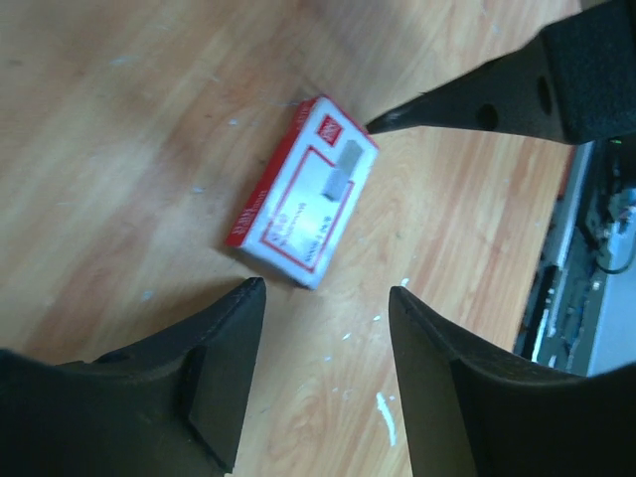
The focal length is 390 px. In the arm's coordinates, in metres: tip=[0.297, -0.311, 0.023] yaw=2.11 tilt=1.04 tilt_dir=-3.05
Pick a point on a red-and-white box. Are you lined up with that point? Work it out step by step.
Red-and-white box: pixel (290, 226)
Spot straight below the gripper: (315, 289)
Gap right in the picture ≈ -0.013 m
Gap up in the picture ≈ 0.024 m
Picture right, in the arm's axes = (cos(yaw), sin(yaw)) = (cos(2.11), sin(2.11)) = (-0.513, 0.858)
Picture up, in the arm's axes = (-sin(yaw), cos(yaw)) = (-0.858, -0.513)
Move = gap right × picture right + gap up × picture up = -0.013 × (-0.513, 0.858) + 0.024 × (-0.858, -0.513) = (-0.014, -0.023) m
New position = tip + move = (0.297, -0.311) + (-0.014, -0.023) = (0.283, -0.334) m
Distance to move = √((-0.014)² + (-0.023)²) = 0.027 m
Lined up (within 0.02 m)? 0.027 ≥ 0.02, so no
